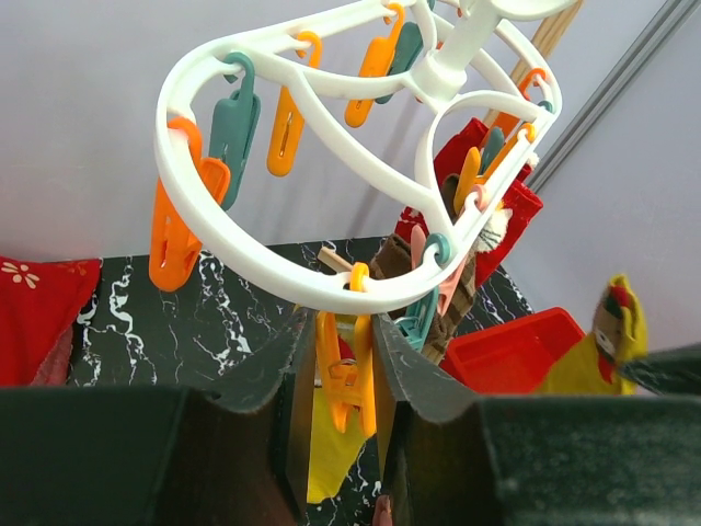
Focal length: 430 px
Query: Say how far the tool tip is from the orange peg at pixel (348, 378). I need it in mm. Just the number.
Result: 30
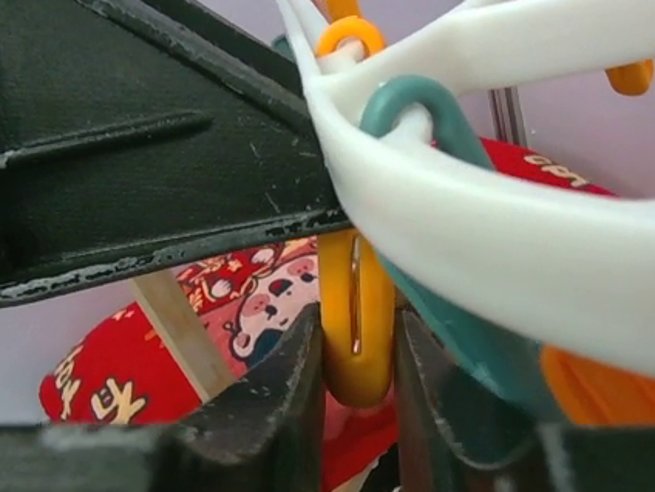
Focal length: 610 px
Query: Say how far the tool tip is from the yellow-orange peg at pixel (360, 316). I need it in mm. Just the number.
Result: 24
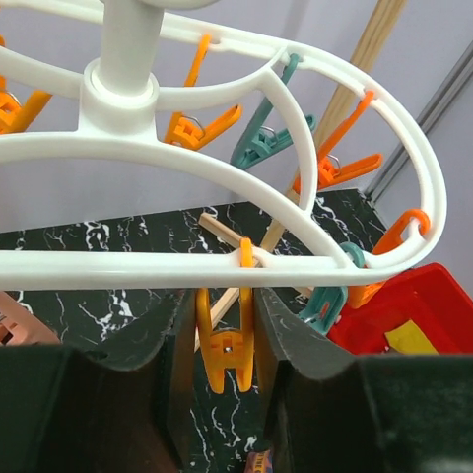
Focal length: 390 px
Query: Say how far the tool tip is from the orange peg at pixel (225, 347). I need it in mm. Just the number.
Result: 24
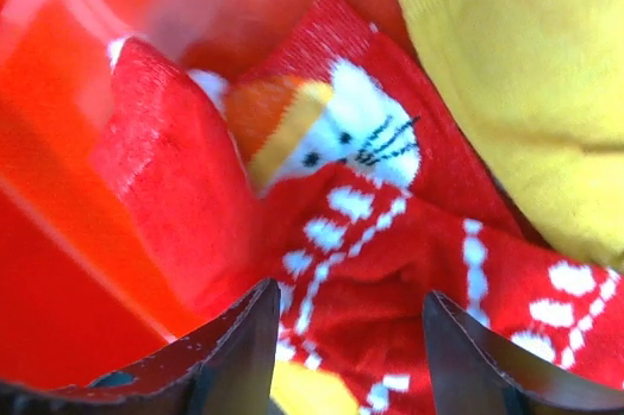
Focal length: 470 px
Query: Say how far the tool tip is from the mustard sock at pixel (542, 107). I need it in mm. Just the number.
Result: 85
